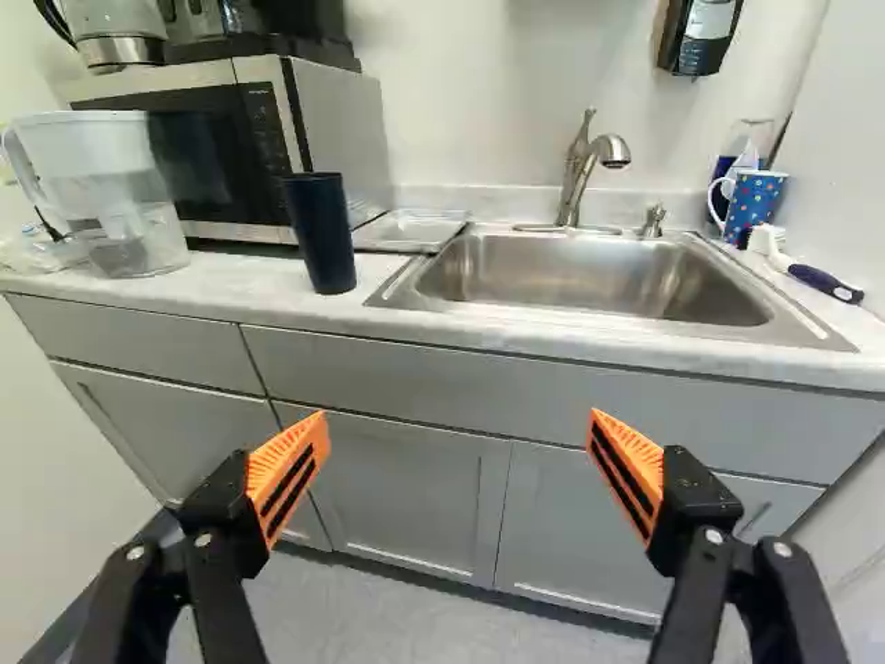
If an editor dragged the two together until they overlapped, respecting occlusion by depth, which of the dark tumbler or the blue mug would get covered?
The blue mug.
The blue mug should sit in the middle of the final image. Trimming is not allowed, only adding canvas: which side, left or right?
Right.
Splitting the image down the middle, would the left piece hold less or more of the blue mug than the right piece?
Less.
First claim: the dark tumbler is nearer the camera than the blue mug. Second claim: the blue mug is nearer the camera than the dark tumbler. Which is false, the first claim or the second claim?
The second claim.
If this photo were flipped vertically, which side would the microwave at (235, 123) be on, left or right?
Left.
